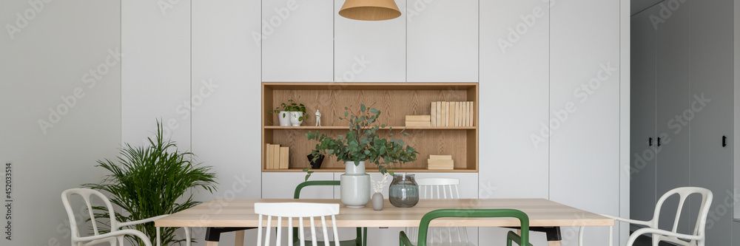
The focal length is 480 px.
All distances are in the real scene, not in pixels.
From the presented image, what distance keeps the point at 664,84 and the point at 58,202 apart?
19.2 ft

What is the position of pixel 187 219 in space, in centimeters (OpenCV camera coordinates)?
(-82, 44, 217)

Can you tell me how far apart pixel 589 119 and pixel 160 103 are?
11.7 ft

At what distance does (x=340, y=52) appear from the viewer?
3.97m

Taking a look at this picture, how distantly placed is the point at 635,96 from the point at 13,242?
635 cm

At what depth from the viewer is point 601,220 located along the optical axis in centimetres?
222

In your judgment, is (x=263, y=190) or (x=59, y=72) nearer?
(x=59, y=72)

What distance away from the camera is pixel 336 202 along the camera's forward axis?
9.23 ft

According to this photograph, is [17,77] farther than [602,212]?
No

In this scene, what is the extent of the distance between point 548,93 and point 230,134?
2.67 metres

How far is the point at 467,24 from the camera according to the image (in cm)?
401

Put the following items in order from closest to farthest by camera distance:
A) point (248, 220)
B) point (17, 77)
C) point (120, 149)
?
point (248, 220)
point (17, 77)
point (120, 149)

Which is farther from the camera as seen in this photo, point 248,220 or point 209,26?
point 209,26

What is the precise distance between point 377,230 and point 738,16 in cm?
374

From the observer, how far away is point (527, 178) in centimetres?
400

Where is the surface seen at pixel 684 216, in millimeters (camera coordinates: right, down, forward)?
(3248, 962, 4941)

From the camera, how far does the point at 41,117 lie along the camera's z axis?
119 inches

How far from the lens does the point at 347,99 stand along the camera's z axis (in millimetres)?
4387

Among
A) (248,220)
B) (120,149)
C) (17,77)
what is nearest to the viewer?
(248,220)

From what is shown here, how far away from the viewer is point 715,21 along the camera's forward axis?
458 cm

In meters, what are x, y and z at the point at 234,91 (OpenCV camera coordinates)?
(-1.12, -0.26, 3.96)

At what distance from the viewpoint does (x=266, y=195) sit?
397cm

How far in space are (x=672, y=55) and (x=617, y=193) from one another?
7.20ft
